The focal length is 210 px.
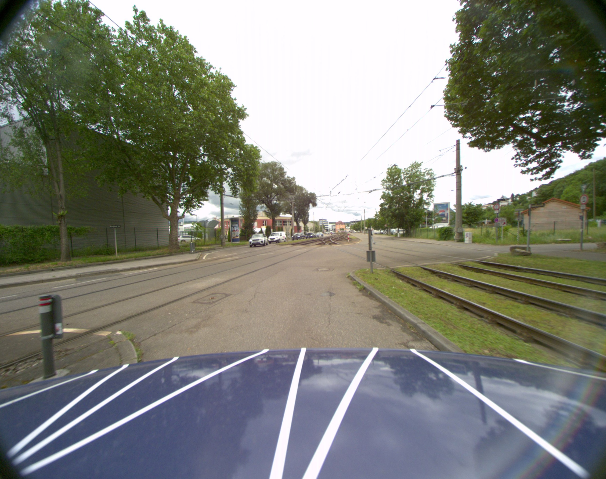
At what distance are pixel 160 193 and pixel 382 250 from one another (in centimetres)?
2338

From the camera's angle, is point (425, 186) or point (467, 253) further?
point (425, 186)

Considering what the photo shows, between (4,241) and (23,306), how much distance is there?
15.5m

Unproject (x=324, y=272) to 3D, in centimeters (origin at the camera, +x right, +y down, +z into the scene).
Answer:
(73, 111, 771)

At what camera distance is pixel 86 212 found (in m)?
20.8

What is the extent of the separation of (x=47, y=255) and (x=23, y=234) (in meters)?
1.88

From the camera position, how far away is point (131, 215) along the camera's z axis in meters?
24.7

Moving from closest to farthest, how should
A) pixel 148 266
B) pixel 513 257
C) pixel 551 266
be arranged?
1. pixel 551 266
2. pixel 513 257
3. pixel 148 266

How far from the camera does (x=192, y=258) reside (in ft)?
47.9

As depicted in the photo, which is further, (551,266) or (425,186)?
(425,186)

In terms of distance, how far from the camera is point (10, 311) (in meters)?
5.22

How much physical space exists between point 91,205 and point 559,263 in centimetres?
3409

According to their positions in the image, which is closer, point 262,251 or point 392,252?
point 392,252

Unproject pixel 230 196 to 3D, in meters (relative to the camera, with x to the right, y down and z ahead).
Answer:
(-10.67, -6.61, 30.84)

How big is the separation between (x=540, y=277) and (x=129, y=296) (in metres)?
12.5

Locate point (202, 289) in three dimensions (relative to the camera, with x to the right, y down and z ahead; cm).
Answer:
(-326, 153, 681)

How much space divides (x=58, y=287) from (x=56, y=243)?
1331 cm

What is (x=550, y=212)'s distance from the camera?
97.3 feet

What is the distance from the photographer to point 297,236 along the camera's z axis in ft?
142

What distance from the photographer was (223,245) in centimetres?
3086

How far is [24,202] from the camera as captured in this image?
17.1 meters

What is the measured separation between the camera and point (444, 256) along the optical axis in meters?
11.1

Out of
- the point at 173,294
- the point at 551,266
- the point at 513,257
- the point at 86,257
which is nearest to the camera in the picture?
the point at 173,294
